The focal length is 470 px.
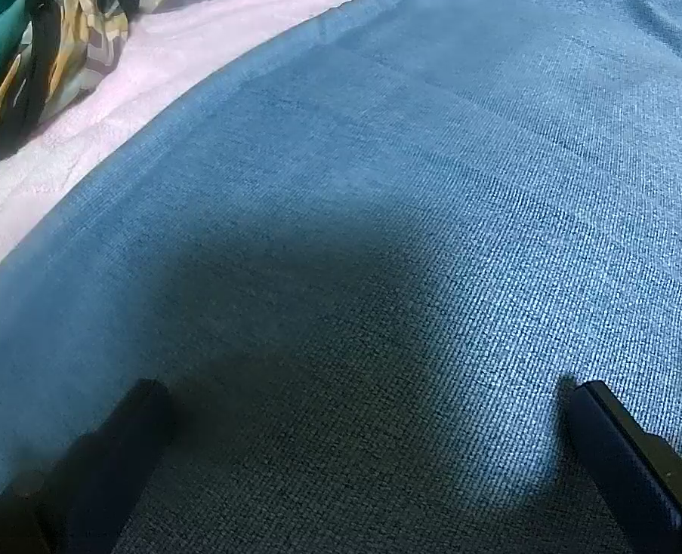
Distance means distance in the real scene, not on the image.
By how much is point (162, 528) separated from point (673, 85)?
0.330 metres

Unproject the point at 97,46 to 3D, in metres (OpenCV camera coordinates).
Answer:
(-0.160, -0.146, 0.243)

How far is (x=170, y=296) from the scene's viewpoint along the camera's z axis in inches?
5.21

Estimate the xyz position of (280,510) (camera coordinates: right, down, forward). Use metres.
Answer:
(-0.014, 0.053, 0.095)

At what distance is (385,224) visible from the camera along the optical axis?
14.6 cm

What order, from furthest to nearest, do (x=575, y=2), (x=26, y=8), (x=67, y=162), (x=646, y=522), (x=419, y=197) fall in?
(x=575, y=2) → (x=26, y=8) → (x=67, y=162) → (x=419, y=197) → (x=646, y=522)

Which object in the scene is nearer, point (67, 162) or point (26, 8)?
point (67, 162)

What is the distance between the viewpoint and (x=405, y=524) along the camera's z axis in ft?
0.299

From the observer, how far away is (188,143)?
0.180 metres

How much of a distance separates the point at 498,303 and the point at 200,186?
0.361 feet

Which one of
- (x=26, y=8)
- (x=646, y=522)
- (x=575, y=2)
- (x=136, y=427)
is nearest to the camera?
(x=646, y=522)

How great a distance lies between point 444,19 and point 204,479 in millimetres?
291

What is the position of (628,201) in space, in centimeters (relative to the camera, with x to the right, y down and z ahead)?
(10.9, -2.8, 14.9)

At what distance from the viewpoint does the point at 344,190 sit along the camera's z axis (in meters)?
0.157

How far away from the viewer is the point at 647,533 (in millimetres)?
62

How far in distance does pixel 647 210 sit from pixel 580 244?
41 millimetres

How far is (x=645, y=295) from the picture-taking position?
0.123m

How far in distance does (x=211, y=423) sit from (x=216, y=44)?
0.247 m

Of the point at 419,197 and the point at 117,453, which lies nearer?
the point at 117,453

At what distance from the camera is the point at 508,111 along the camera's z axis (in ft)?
0.616

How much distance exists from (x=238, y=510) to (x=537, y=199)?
135mm

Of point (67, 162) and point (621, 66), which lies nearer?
point (67, 162)

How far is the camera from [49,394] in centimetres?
11.3
